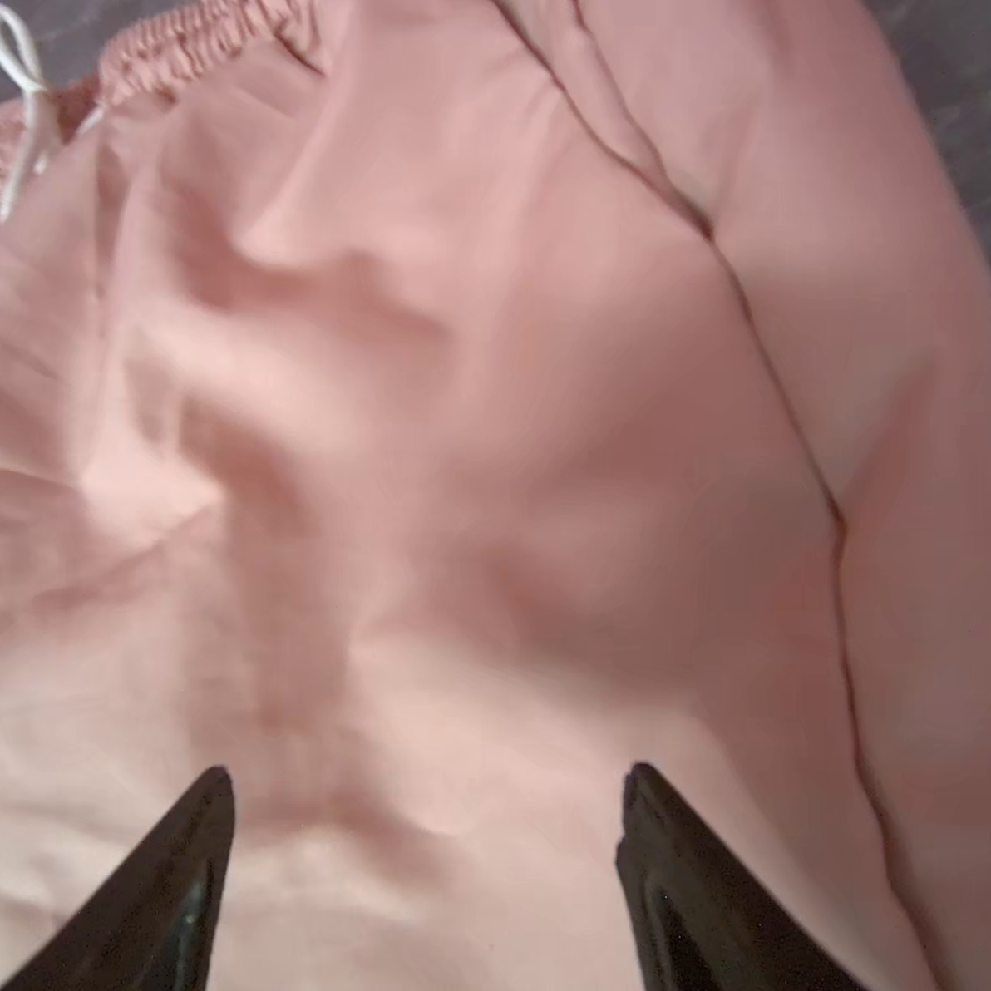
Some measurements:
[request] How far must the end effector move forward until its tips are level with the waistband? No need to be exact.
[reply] ~0.19 meters.
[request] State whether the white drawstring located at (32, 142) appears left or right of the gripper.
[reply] Left.
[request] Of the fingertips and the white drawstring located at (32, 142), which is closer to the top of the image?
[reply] The white drawstring located at (32, 142).
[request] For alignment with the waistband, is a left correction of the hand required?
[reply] Yes.
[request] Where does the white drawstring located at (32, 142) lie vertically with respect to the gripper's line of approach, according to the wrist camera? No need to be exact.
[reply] Up: 0.10 meters.
